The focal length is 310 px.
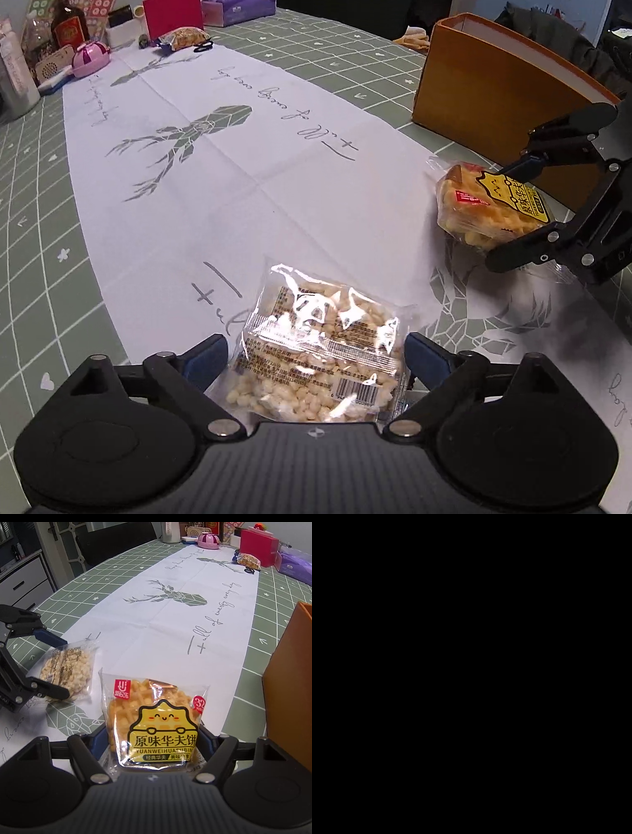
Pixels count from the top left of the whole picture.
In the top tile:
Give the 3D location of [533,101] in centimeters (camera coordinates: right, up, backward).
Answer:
(19.6, 14.2, -19.9)

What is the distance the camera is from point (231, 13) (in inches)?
19.62

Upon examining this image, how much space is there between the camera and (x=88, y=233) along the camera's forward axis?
20.4 cm

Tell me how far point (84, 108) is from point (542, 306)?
1.998 feet

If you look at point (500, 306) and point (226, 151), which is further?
point (226, 151)

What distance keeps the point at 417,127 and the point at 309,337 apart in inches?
10.06

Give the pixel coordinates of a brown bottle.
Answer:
(68, 25)

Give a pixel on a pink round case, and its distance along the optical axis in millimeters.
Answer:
[88,58], 393 millimeters

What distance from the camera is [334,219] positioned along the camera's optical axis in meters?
0.22

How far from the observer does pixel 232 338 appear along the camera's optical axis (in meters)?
0.17

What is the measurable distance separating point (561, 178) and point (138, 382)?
36.0cm

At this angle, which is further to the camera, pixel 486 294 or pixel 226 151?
pixel 226 151

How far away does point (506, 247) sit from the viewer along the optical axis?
15.6 centimetres

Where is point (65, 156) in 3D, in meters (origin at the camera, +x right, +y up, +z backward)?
(-0.301, 0.124, -0.266)

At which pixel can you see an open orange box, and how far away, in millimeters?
(487, 91), 222 millimeters

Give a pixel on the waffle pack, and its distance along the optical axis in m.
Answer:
(479,203), 0.163 m

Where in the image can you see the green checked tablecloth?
[25,236]

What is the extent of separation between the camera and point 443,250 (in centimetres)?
20.7

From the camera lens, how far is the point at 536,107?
0.661ft

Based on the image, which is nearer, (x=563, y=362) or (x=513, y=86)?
(x=563, y=362)

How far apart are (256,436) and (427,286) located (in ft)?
0.53

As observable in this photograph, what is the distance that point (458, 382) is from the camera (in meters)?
0.07
